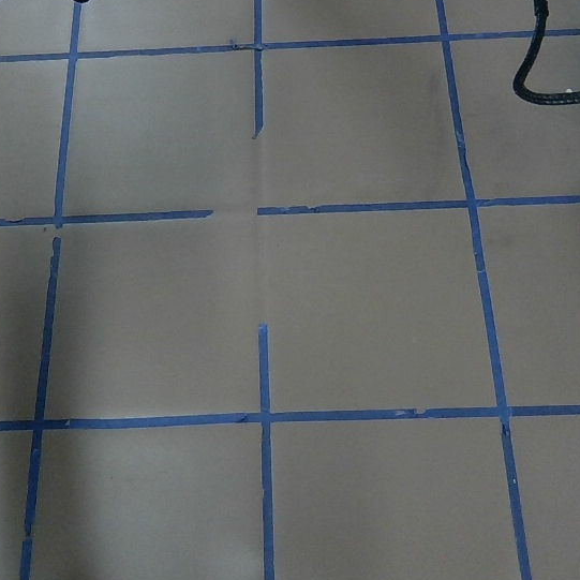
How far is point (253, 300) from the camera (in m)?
0.839
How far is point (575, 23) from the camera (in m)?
0.967
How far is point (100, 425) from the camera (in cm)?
79.4
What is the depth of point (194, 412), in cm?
79.3
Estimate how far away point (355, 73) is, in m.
0.953
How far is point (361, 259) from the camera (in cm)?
85.4
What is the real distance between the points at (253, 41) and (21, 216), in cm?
37.3
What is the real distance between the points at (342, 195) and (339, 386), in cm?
22.7
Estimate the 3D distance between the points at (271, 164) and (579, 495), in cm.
48.2
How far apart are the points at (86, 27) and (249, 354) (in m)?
0.502
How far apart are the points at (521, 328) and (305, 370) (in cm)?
23.9
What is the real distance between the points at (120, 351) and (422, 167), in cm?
41.4
